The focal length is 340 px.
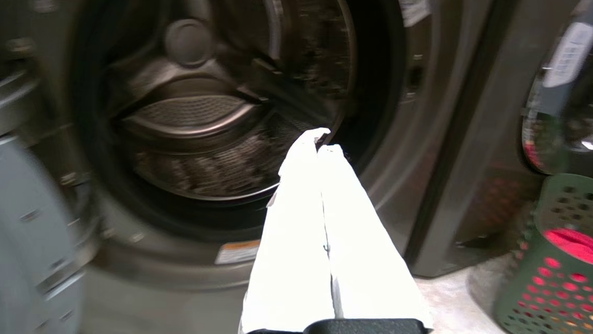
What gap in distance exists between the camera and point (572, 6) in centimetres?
48.1

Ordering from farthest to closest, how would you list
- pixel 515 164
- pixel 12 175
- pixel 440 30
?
pixel 515 164 > pixel 440 30 > pixel 12 175

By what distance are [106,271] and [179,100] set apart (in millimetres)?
517

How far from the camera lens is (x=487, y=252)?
2.964ft

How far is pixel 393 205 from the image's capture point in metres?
0.615

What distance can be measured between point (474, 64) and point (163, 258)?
54.7cm

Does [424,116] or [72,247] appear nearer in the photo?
[72,247]

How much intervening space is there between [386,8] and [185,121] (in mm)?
579

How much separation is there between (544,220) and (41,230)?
96.2cm

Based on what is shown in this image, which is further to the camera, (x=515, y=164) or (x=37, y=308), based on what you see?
(x=515, y=164)

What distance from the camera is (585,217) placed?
0.786 m

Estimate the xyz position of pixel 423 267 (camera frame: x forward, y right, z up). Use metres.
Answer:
(0.851, 0.313, -0.247)

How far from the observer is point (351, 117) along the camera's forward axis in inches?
23.63

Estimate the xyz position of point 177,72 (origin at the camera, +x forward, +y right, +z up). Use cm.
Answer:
(81.1, -28.6, 22.6)

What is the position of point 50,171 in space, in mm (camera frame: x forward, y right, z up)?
(308, -228, -4)

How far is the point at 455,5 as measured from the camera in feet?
1.478

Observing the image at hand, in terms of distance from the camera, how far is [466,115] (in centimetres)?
60.6

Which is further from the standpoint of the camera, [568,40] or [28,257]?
[568,40]

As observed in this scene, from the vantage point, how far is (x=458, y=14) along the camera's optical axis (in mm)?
456

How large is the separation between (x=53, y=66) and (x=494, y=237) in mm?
953

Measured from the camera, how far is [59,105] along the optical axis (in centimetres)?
30.4

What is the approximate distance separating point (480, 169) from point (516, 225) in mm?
334

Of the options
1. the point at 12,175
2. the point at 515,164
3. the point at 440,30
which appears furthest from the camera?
the point at 515,164
